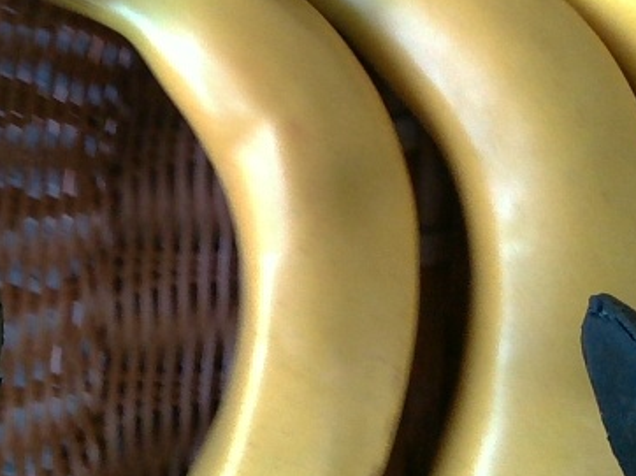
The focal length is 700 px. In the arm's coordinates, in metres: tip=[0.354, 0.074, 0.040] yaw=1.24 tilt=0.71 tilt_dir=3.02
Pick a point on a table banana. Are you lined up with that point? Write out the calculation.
Table banana: at (526, 102)
Where the gripper would land, going straight down: (306, 303)
Gap right in the image ≈ 0.041 m
Gap up in the image ≈ 0.037 m
Image right, in the arm's axes = (cos(yaw), sin(yaw)) = (cos(1.24), sin(1.24)) = (0.325, 0.946)
Image up, in the arm's axes = (-sin(yaw), cos(yaw)) = (-0.946, 0.325)
Move = gap right × image right + gap up × image up = 0.041 × (0.325, 0.946) + 0.037 × (-0.946, 0.325) = (-0.022, 0.051) m
Target = tip + move = (0.354, 0.074) + (-0.022, 0.051) = (0.332, 0.125) m
Length of the move = √((-0.022)² + 0.051²) = 0.056 m
Lined up (within 0.02 m)? 0.056 ≥ 0.02, so no
